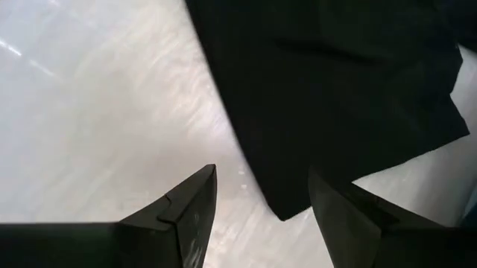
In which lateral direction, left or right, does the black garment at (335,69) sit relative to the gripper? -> right
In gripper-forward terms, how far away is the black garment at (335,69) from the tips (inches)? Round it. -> approx. 4 inches
